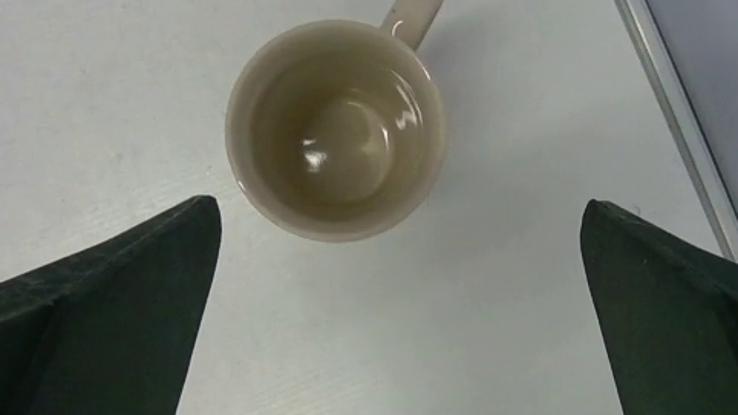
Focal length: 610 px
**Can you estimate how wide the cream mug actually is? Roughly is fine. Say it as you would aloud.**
Nine centimetres

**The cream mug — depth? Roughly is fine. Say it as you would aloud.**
Thirty-eight centimetres

